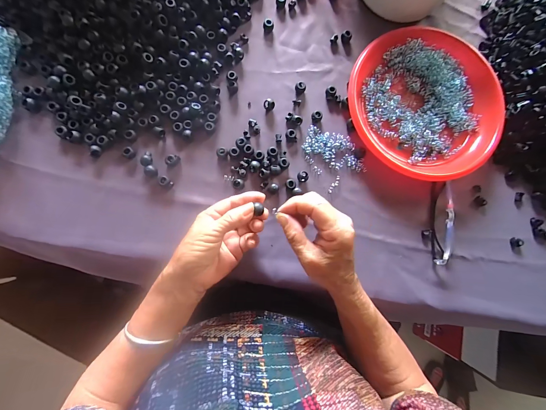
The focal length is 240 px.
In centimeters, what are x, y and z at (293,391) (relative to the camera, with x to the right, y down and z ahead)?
(2.0, 17.9, 23.5)

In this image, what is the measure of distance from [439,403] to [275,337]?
18.6 centimetres

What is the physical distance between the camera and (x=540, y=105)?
1.140 ft

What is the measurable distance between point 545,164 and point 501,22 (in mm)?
233

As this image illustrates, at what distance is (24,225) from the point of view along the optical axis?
0.301 meters

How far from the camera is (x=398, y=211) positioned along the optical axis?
0.357 m

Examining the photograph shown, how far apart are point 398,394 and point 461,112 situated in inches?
15.20

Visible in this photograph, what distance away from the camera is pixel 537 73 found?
0.347 metres

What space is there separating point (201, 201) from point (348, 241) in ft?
0.650

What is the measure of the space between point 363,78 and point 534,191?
31.7cm

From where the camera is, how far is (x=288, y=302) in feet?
1.339

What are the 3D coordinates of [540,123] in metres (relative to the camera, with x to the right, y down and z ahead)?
(0.383, -0.117, 0.350)

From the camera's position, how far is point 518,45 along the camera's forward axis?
1.193ft

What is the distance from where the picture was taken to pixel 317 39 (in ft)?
1.196

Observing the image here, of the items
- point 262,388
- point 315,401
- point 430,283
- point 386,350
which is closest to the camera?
point 315,401

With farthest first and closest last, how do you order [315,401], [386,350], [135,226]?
[135,226], [386,350], [315,401]

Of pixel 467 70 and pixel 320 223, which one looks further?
pixel 467 70

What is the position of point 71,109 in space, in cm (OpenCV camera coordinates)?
(-25.2, -11.9, 30.6)

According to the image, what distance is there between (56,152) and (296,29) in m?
0.371

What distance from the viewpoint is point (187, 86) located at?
12.92 inches

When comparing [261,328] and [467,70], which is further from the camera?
[467,70]

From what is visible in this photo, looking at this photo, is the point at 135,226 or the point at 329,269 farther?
the point at 135,226

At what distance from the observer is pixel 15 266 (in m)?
0.541
